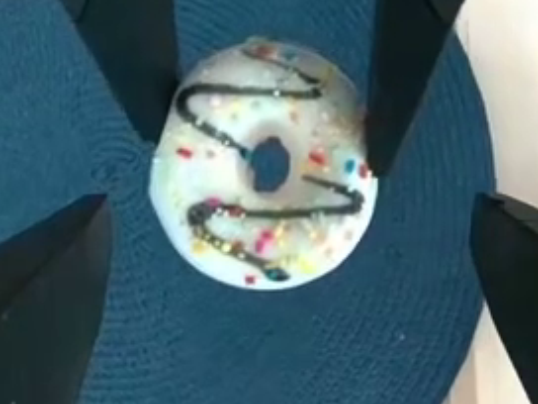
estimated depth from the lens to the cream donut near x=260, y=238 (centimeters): 12
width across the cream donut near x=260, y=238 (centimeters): 4
